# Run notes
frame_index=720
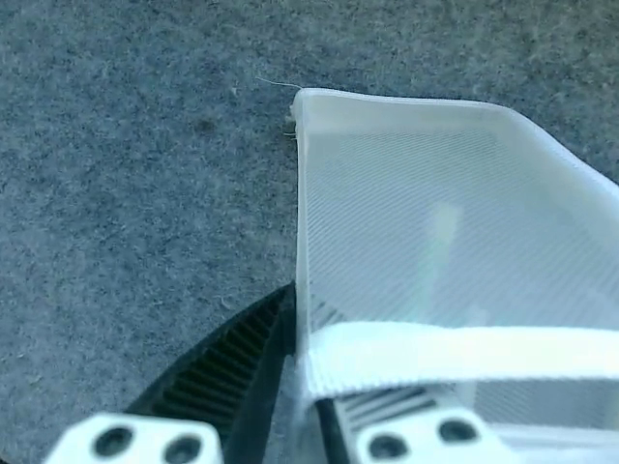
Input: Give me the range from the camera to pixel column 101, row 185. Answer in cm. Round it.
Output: 29 cm.
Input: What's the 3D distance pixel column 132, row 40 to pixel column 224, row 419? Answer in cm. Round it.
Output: My estimate is 28 cm.
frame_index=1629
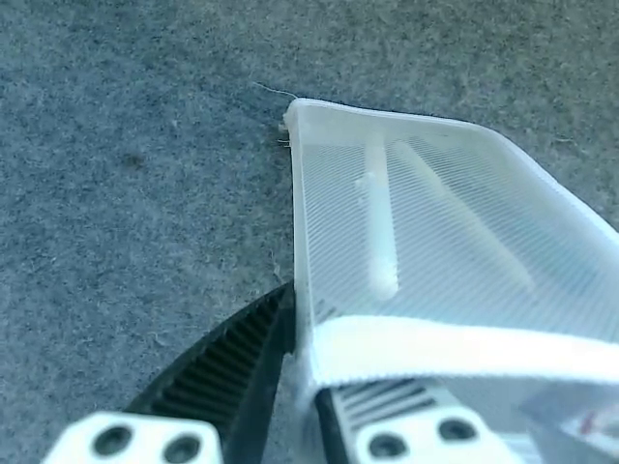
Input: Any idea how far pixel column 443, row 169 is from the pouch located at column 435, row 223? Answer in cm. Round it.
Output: I'd say 5 cm.
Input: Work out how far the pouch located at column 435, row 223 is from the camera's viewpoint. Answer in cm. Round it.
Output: It's roughly 22 cm from the lens.
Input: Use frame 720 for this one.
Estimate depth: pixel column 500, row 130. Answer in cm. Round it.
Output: That's 26 cm.
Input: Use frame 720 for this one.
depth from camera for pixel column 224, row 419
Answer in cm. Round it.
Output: Looks like 8 cm.
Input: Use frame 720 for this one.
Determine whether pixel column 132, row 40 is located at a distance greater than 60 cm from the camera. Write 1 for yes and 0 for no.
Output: 0
